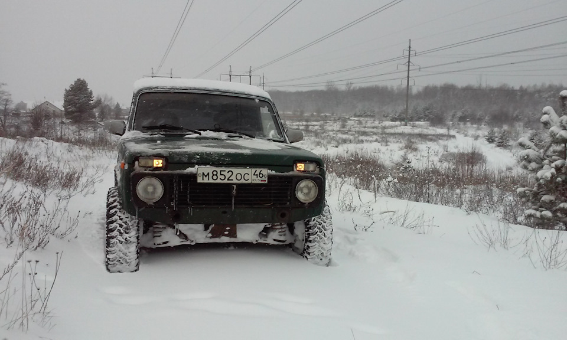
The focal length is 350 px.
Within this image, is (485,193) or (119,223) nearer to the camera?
(119,223)

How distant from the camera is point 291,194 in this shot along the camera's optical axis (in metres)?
2.90

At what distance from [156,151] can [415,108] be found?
2595 inches

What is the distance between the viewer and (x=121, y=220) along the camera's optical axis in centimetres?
278

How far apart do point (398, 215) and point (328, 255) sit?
2960 millimetres

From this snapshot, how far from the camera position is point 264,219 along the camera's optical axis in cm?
286

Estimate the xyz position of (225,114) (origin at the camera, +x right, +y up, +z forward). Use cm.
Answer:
(-64, 61, 387)

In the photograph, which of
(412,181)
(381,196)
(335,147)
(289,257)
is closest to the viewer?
(289,257)

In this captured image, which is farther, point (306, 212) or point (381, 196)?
point (381, 196)

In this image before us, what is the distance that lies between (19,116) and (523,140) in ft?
119

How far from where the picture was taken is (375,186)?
8906mm

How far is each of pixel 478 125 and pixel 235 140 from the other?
50.9m

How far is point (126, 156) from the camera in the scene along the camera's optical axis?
2.60 metres

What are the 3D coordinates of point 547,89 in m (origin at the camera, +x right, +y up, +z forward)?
(43.03, 13.13, 57.22)

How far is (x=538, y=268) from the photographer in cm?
321

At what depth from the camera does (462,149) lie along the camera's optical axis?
78.5ft

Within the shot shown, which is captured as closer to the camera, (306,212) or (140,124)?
(306,212)

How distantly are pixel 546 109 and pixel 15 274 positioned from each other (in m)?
7.02

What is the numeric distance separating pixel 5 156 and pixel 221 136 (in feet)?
19.1

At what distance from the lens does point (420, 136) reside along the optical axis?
31.1 m

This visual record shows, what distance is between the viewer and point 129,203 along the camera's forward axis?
2.63 metres

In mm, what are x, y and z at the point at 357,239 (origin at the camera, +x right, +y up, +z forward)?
(855, -807, 4086)

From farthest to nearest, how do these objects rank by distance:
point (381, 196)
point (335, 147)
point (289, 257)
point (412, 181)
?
point (335, 147) → point (412, 181) → point (381, 196) → point (289, 257)
